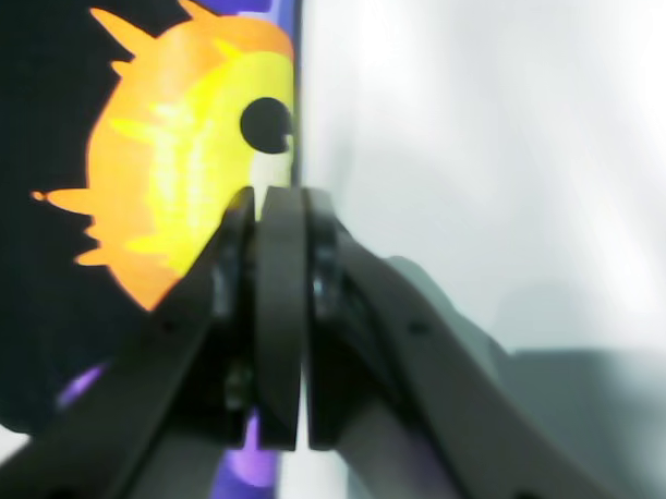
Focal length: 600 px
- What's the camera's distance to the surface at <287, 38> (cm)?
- I'd estimate 17.0 cm.
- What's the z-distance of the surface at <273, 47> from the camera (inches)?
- Looks like 6.7 in.
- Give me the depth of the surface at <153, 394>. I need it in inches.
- Depth: 2.8 in.
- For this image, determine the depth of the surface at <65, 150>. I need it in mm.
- Its depth is about 208 mm.
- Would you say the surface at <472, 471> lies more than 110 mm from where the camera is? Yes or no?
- No
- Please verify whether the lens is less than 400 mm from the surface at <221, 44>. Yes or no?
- Yes
